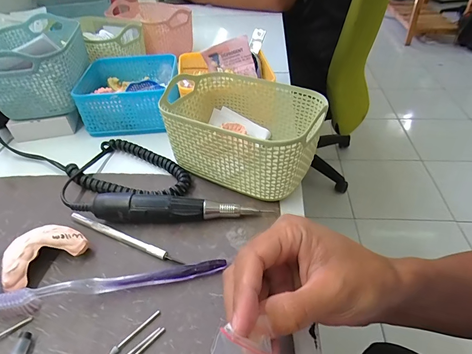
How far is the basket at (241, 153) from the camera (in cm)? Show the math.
Edge pixels: (159, 106), (316, 151)
Physical span ≈ 18.6 cm
Span in the image = √((316 - 159)² + (151 - 106)²) = 163 px
Focal length ≈ 320 px
Distance = focal length · physical span / span in the image = 320 · 18.6 / 163 = 36.5 cm
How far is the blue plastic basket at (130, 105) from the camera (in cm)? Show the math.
Edge pixels: (70, 93), (163, 93)
Physical span ≈ 13.7 cm
Span in the image = 163 - 70 = 93 px
Distance = focal length · physical span / span in the image = 320 · 13.7 / 93 = 47.1 cm
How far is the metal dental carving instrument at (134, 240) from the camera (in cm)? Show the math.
Edge pixels: (71, 215), (184, 264)
Physical span ≈ 11.7 cm
Span in the image = √((184 - 71)² + (264 - 215)²) = 123 px
Distance = focal length · physical span / span in the image = 320 · 11.7 / 123 = 30.4 cm
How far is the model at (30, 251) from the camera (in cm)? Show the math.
Edge pixels: (1, 286), (85, 237)
Physical span ≈ 8.5 cm
Span in the image = √((85 - 1)² + (286 - 237)²) = 97 px
Distance = focal length · physical span / span in the image = 320 · 8.5 / 97 = 28.0 cm
